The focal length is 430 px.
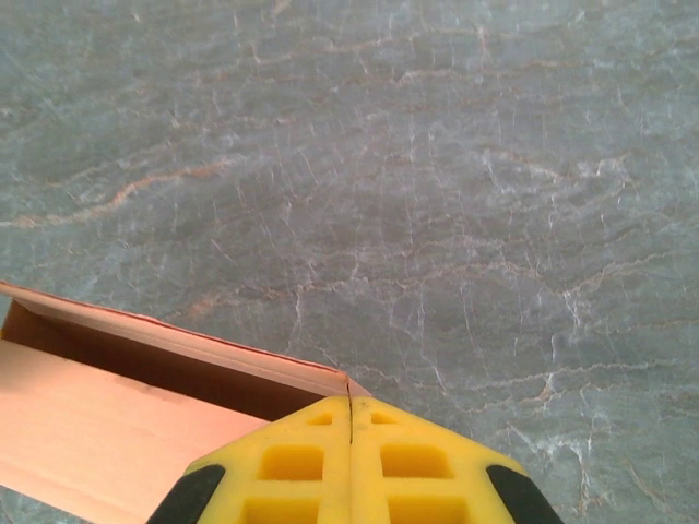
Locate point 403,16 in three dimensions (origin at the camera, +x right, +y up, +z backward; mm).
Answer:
(38, 184, -323)

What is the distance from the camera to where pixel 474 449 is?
0.225 ft

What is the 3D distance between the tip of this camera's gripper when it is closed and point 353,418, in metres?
0.01

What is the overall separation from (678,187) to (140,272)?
1.066 ft

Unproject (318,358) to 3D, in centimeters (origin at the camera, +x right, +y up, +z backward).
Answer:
(-1.9, -5.5, -23.3)

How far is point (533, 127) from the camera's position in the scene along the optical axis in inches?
10.48

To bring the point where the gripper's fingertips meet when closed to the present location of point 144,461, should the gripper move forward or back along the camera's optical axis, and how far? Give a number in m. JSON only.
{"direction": "forward", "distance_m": 0.029}

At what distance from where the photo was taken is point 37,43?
0.39m

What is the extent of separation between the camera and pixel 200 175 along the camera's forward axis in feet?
0.97

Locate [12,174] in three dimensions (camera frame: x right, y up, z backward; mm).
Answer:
(-266, 66, -330)

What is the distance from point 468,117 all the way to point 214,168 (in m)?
0.17

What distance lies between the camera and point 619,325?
21.3 cm

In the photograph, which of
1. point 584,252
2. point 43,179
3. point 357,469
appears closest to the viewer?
point 357,469

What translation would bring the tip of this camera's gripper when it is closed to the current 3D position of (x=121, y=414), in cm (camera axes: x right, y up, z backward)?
(-7.1, -1.3, -3.6)

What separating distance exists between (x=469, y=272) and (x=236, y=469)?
19.4 cm

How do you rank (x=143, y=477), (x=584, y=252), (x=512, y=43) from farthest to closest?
(x=512, y=43) > (x=584, y=252) > (x=143, y=477)

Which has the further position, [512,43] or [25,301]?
[512,43]

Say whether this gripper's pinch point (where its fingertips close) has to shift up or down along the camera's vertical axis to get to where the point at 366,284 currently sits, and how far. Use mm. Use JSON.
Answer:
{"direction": "up", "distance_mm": 20}

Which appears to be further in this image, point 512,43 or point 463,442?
point 512,43

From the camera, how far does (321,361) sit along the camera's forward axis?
0.23 metres

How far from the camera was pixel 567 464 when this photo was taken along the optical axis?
19.4 centimetres

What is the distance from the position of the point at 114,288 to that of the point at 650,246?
1.040 ft

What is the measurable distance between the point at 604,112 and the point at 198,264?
0.887ft

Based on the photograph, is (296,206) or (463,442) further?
(296,206)

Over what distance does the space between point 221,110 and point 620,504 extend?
334 mm

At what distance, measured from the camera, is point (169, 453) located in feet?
0.40

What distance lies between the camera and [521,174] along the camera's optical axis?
0.26m
